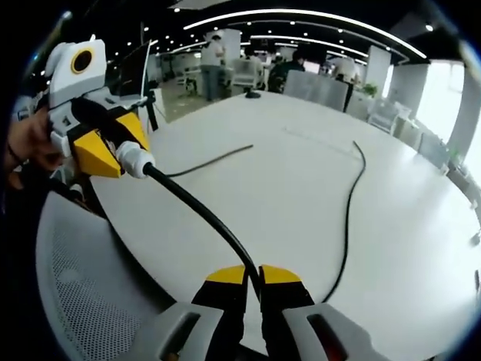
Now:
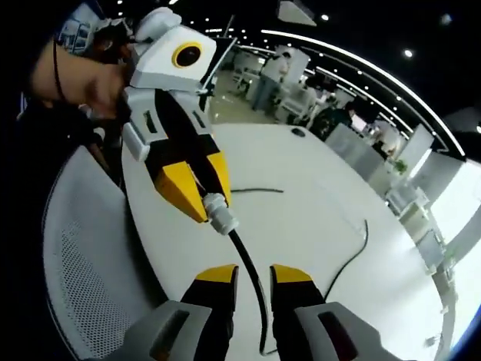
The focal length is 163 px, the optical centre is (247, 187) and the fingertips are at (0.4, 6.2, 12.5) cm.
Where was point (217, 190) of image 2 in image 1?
[127, 140]
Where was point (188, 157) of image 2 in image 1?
[98, 127]
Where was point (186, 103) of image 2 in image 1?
[97, 96]
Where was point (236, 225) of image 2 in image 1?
[148, 159]
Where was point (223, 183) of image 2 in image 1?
[136, 134]
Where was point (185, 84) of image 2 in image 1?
[92, 83]
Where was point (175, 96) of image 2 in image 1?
[87, 96]
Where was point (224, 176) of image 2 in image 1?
[136, 127]
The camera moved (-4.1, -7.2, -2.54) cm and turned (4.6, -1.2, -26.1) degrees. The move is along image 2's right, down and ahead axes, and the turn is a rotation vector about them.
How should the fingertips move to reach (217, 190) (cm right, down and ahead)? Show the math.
Match in image 1: (127, 140)
Lens distortion: too large to triangulate
Depth by eye ≈ 13.2 cm
Right of the camera = (x − centre x) × depth / focal length = (217 − 247) × 13.2 / 163 = -2.4 cm
Down from the camera = (y − centre y) × depth / focal length = (190 − 187) × 13.2 / 163 = 0.2 cm
Offset = (right, down, depth) − fingertips = (-2.4, 0.2, 13.2) − (0.4, 6.2, 12.5) = (-2.8, -6.0, 0.7) cm
Between the fingers? no
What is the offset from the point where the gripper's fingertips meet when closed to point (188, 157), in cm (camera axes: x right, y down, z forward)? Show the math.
Match in image 1: (98, 127)
Lens distortion: too large to triangulate
Depth by eye ≈ 13.7 cm
Right of the camera ≈ -5.2 cm
Down from the camera ≈ -2.6 cm
Offset = (right, down, depth) − fingertips = (-5.2, -2.6, 13.7) − (0.4, 6.2, 12.5) = (-5.6, -8.8, 1.2) cm
Between the fingers? no
